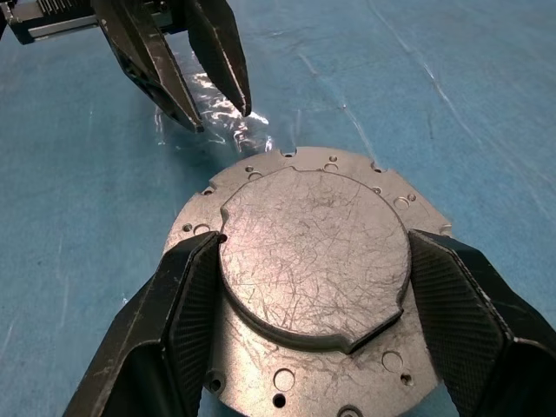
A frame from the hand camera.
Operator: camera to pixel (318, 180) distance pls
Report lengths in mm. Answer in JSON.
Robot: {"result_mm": 112}
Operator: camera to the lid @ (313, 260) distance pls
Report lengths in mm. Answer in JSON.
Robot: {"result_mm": 94}
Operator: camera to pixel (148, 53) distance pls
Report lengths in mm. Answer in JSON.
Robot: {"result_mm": 111}
